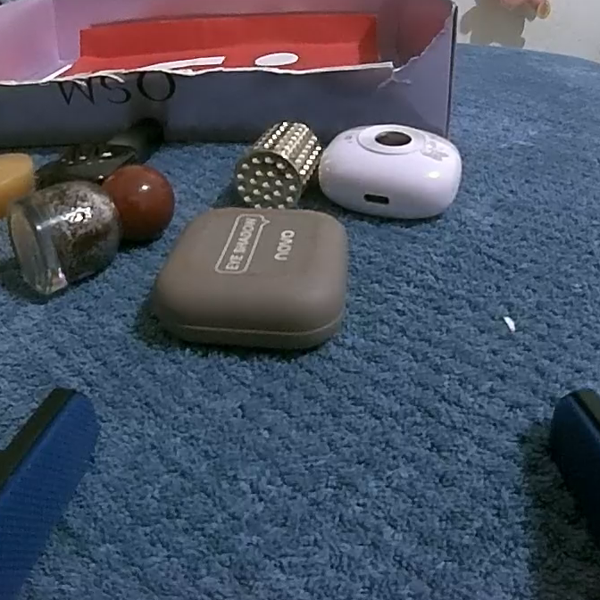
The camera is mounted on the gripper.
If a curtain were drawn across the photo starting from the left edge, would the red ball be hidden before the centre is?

yes

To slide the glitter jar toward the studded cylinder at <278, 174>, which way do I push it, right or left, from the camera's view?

right

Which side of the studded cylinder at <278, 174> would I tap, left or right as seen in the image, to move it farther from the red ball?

left

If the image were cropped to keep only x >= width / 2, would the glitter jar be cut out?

yes

